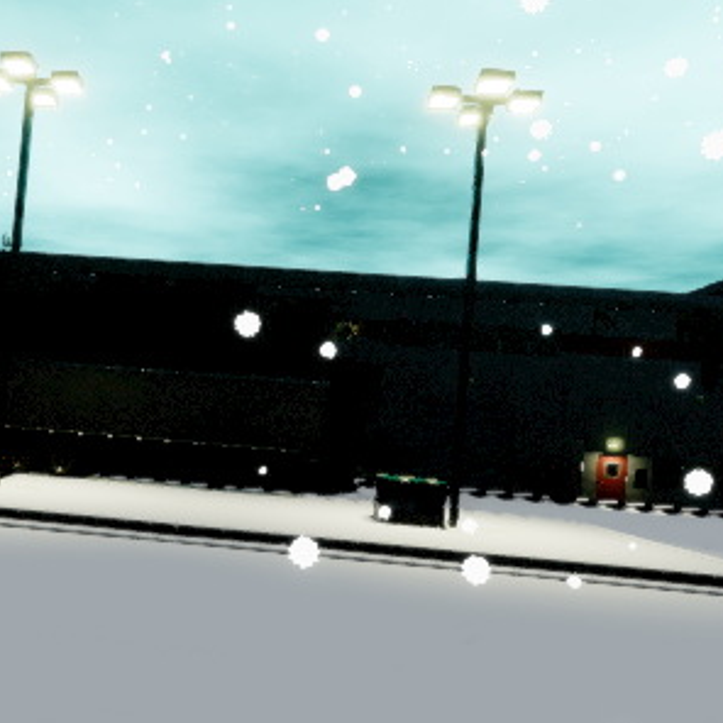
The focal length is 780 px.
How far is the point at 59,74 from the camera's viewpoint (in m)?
17.9

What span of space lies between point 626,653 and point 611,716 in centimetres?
241

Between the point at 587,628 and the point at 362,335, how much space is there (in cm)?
3330

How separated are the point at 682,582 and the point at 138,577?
9.16 meters

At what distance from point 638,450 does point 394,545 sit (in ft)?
107

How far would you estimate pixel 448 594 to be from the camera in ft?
34.7

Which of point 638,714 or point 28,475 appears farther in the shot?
point 28,475

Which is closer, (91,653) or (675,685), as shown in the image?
(91,653)

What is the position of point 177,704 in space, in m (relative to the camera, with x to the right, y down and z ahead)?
(-1.24, 2.31, 4.95)

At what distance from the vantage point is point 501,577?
12731 mm

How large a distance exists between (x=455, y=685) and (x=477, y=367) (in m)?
37.0

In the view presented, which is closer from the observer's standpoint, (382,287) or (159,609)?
(159,609)

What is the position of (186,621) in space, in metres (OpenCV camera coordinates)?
(-1.71, 2.55, 7.26)

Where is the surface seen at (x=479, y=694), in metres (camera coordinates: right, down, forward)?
(0.87, 2.61, 6.18)

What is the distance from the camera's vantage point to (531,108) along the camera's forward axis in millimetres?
19466

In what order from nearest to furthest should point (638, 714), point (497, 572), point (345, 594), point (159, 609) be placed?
point (638, 714) → point (159, 609) → point (345, 594) → point (497, 572)

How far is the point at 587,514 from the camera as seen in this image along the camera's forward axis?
33.6m

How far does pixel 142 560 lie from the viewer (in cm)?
1047

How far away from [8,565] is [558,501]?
34.3m

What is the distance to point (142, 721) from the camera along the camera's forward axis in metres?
4.56

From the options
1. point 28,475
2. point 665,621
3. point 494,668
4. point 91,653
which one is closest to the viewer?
point 91,653

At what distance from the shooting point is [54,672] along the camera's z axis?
205 inches

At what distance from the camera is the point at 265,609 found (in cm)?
827
